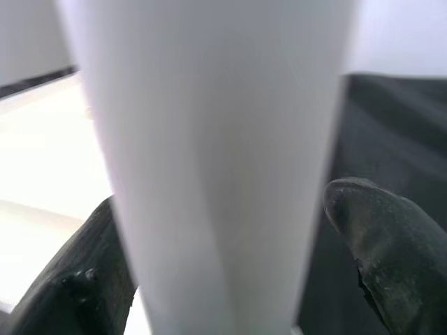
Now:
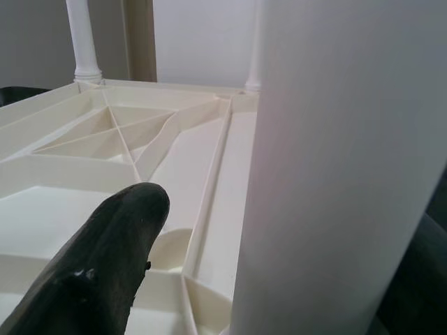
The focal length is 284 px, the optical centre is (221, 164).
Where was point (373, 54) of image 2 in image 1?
out of view
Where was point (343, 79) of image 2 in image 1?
out of view
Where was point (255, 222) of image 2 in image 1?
moved
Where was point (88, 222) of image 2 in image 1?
on the gripper
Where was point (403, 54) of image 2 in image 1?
out of view
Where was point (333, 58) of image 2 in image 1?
out of view
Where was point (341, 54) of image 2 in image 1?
out of view
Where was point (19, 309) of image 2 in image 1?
on the gripper
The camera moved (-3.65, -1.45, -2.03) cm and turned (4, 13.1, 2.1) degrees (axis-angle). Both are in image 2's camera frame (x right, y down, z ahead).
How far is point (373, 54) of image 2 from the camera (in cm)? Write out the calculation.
In image 1: out of view, so can't triangulate
Estimated depth ≈ 4.4 cm
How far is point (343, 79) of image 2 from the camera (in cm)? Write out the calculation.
In image 1: out of view, so can't triangulate
Estimated depth ≈ 4.7 cm
